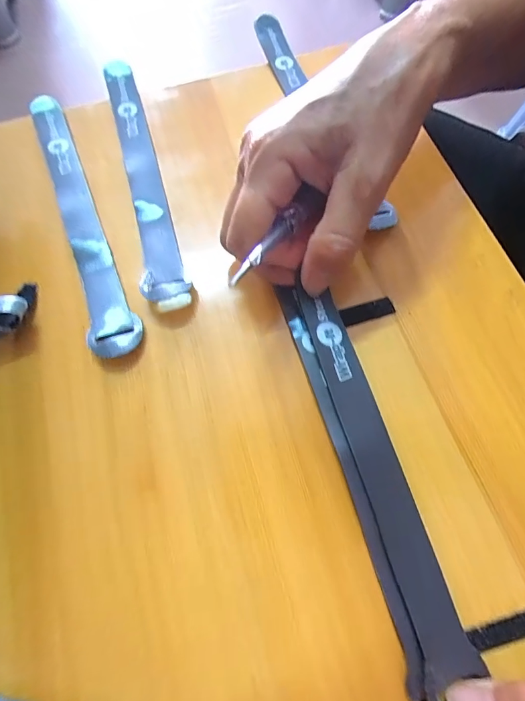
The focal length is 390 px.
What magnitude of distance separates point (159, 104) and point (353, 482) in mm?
270

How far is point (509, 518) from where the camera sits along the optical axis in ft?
0.561

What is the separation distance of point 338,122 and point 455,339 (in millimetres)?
118

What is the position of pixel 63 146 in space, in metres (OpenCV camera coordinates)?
(-0.128, -0.132, 0.252)

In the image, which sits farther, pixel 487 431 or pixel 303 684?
pixel 487 431

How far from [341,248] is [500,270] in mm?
102

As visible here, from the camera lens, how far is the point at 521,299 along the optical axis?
20.7cm

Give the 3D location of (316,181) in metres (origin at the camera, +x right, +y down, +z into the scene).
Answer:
(0.024, -0.075, 0.174)

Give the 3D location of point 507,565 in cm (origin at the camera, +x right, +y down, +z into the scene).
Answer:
(10.3, 9.0, 16.4)

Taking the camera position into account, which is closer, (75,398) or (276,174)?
(276,174)

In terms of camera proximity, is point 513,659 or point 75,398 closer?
point 513,659

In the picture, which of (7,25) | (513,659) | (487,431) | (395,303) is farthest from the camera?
(7,25)

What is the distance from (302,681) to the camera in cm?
15.2

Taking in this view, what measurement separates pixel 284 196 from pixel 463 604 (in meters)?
0.186

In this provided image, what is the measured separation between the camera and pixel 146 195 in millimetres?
247

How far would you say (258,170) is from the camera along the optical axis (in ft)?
0.550

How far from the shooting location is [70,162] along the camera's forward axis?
248mm

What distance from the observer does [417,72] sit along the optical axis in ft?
0.517

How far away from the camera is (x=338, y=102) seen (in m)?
0.160

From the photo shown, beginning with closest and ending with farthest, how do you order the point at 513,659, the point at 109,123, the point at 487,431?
the point at 513,659, the point at 487,431, the point at 109,123

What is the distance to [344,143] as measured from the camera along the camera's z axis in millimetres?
163

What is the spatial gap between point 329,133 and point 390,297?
0.088 meters
